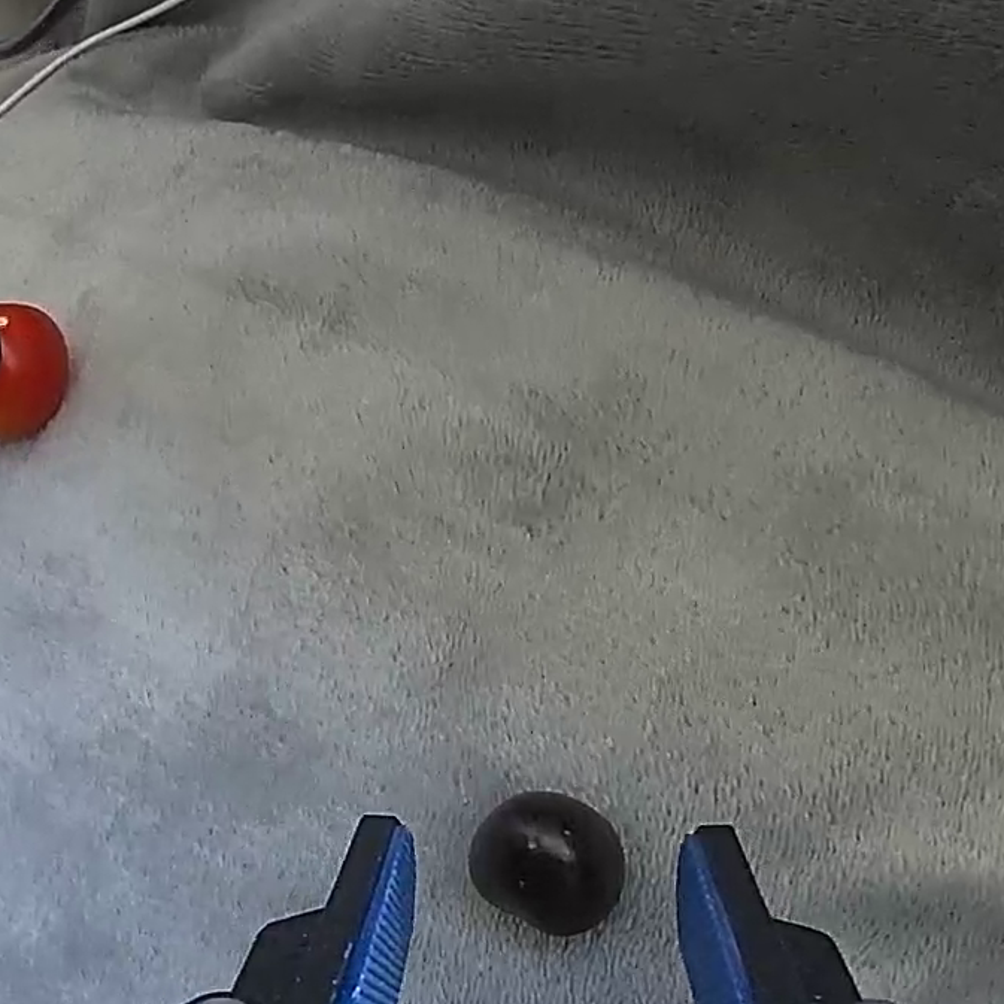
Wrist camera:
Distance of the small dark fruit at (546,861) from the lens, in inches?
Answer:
I'd say 5.0 in.
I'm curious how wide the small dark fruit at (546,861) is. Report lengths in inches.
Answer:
Probably around 0.9 in.
